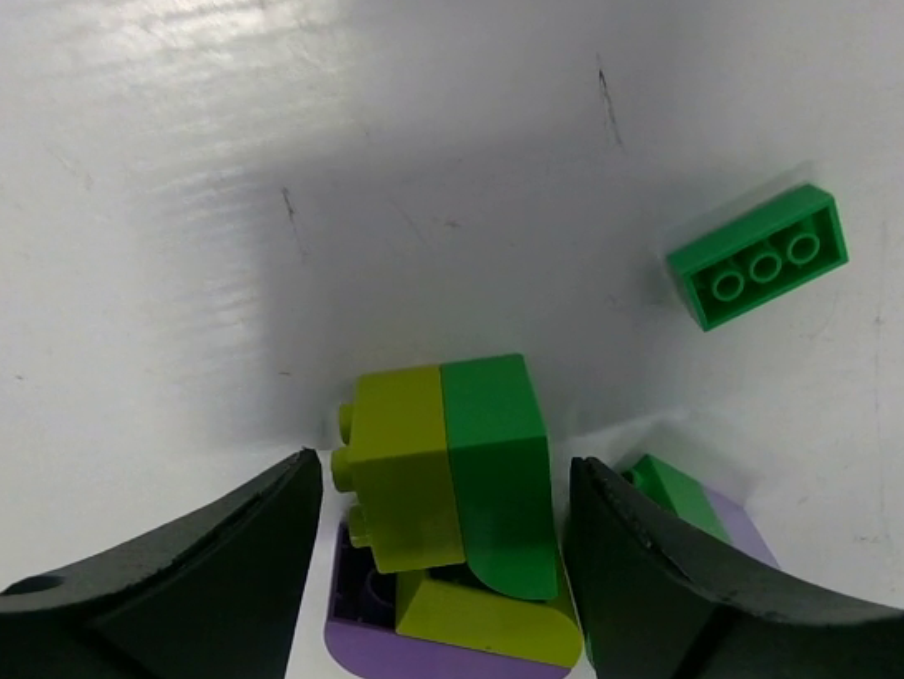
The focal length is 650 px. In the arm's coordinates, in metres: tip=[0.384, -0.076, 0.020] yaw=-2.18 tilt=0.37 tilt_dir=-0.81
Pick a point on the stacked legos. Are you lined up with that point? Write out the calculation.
Stacked legos: at (456, 517)
Going straight down, the gripper lands at: (443, 465)
Gap right in the picture ≈ 0.002 m
Gap up in the picture ≈ 0.003 m
Picture right, in the arm's axes = (cos(yaw), sin(yaw)) = (cos(-2.18), sin(-2.18)) = (-0.572, -0.820)
Picture up, in the arm's axes = (-sin(yaw), cos(yaw)) = (0.820, -0.572)
Move = gap right * picture right + gap up * picture up = 0.002 * (-0.572, -0.820) + 0.003 * (0.820, -0.572) = (0.001, -0.003) m
Goal = tip + move = (0.384, -0.076) + (0.001, -0.003) = (0.385, -0.079) m
Distance to move = sqrt(0.001^2 + (-0.003)^2) = 0.003 m
Lined up (within 0.02 m)? 0.003 < 0.02, so yes
